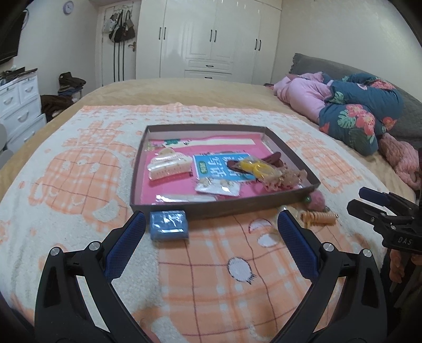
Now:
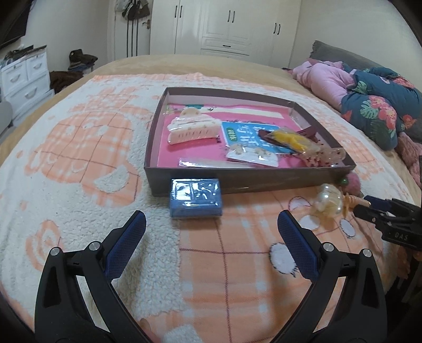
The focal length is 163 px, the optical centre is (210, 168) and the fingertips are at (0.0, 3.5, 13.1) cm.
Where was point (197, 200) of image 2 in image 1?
[169, 228]
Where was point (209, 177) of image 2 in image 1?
[178, 210]
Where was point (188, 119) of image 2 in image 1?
[164, 159]
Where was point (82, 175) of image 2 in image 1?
[82, 208]
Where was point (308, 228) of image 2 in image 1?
[267, 244]
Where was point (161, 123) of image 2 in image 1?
[143, 160]
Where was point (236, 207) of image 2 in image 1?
[202, 231]
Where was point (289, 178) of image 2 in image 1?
[248, 204]
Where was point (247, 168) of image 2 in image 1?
[209, 201]
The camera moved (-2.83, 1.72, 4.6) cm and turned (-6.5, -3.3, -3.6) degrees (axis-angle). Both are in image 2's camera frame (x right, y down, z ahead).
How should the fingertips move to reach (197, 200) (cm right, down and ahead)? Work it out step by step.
In image 1: (169, 228)
Lens distortion: too large to triangulate
Depth by eye ≈ 12.6 cm
Right of the camera = (x − centre x) × depth / focal length = (197 − 210) × 12.6 / 163 = -1.0 cm
Down from the camera = (y − centre y) × depth / focal length = (200 − 168) × 12.6 / 163 = 2.5 cm
From the fingertips = (right, down, depth) − fingertips = (-1.0, 2.5, 12.6) − (0.0, 3.5, 13.1) = (-1.0, -1.0, -0.5) cm
Is that point where the fingertips would close? yes
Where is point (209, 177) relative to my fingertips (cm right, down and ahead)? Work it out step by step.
In image 1: (178, 210)
Lens distortion: small
Without the rotation = (178, 210) rotated by (6.5, 3.3, 3.6) degrees = (186, 189)
Shift in x = 186 − 209 = -23 px
Pixels from centre = 186 − 210 = -24 px
Depth = (focal length × move right − pixels from centre × move ahead) / shift = (163 × (-2.83) − (-24) × 4.6) / (-23) = (-461.29 − (-110.4)) / (-23) = -350.89 / (-23) = 15.3 cm
Right of the camera = (x − centre x) × depth / focal length = (209 − 210) × 15.3 / 163 = -0.1 cm
Down from the camera = (y − centre y) × depth / focal length = (177 − 168) × 15.3 / 163 = 0.8 cm
From the fingertips = (right, down, depth) − fingertips = (-0.1, 0.8, 15.3) − (0.0, 3.5, 13.1) = (-0.1, -2.7, 2.2) cm
Is that point where the fingertips would close? no
